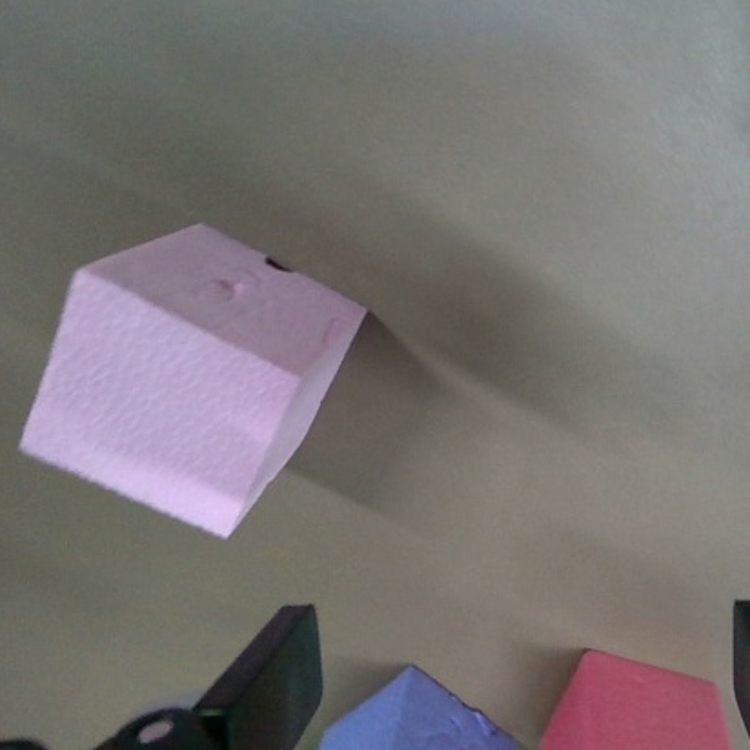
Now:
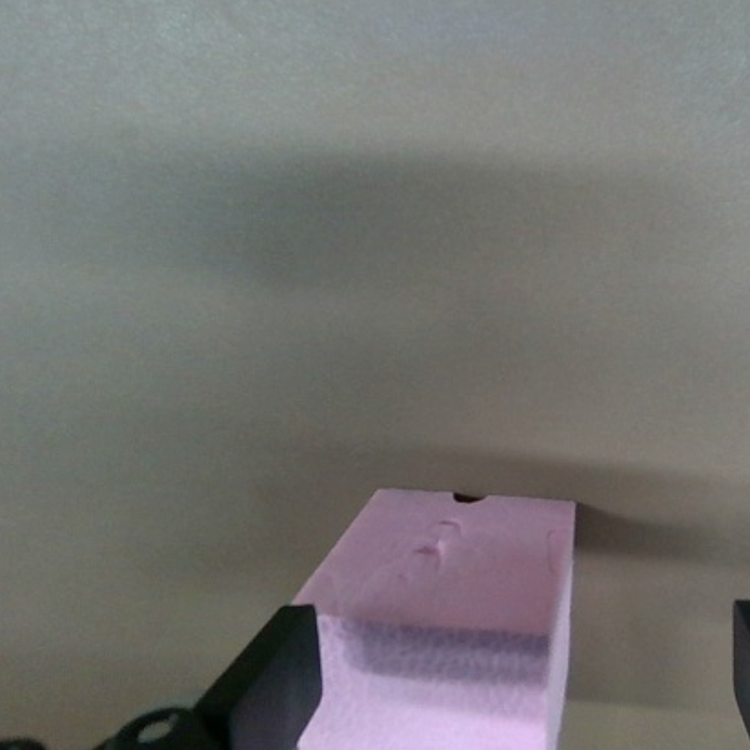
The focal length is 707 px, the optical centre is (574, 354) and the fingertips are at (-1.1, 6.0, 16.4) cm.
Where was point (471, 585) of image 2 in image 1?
[252, 321]
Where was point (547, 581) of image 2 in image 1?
[318, 345]
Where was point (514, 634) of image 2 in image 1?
[274, 366]
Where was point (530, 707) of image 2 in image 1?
[265, 419]
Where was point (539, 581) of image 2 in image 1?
[312, 343]
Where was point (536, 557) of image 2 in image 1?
[316, 328]
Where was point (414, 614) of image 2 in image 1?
[194, 318]
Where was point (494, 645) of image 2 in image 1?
[253, 365]
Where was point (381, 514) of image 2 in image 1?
[196, 242]
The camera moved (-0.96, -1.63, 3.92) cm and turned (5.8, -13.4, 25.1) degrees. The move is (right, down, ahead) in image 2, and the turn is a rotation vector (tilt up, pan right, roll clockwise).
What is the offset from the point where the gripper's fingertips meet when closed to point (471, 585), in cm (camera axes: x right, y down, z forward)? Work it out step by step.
Same point in image 1: (252, 321)
Lens distortion: small
With the camera's turn undone = (252, 321) rotated by (-5.8, 13.4, -25.1) degrees = (459, 487)
Parallax in y = 487 - 585 = -98 px
Pixels from centre = 487 - 354 = 133 px
Depth = (focal length · move down - pixels from centre · move ahead) / parallax = (707 · (-1.63) - 133 · 3.92) / (-98) = (-1152.41 - 521.36) / (-98) = -1673.77 / (-98) = 17.1 cm
Right of the camera = (x - centre x) · depth / focal length = (471 - 574) · 17.1 / 707 = -2.5 cm
Down from the camera = (y - centre y) · depth / focal length = (585 - 354) · 17.1 / 707 = 5.6 cm
From the fingertips = (right, down, depth) - fingertips = (-2.5, 5.6, 17.1) - (-1.1, 6.0, 16.4) = (-1.4, -0.4, 0.7) cm
Between the fingers? maybe
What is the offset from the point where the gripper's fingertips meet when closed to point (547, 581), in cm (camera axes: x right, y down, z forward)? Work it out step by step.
Same point in image 1: (318, 345)
Lens distortion: small
With the camera's turn undone = (318, 345) rotated by (-5.8, 13.4, -25.1) degrees = (521, 484)
Parallax in y = 484 - 581 = -97 px
Pixels from centre = 484 - 354 = 130 px
Depth = (focal length · move down - pixels from centre · move ahead) / parallax = (707 · (-1.63) - 130 · 3.92) / (-97) = (-1152.41 - 509.6) / (-97) = -1662.01 / (-97) = 17.1 cm
Right of the camera = (x - centre x) · depth / focal length = (547 - 574) · 17.1 / 707 = -0.7 cm
Down from the camera = (y - centre y) · depth / focal length = (581 - 354) · 17.1 / 707 = 5.5 cm
From the fingertips = (right, down, depth) - fingertips = (-0.7, 5.5, 17.1) - (-1.1, 6.0, 16.4) = (0.4, -0.5, 0.7) cm
Between the fingers? maybe
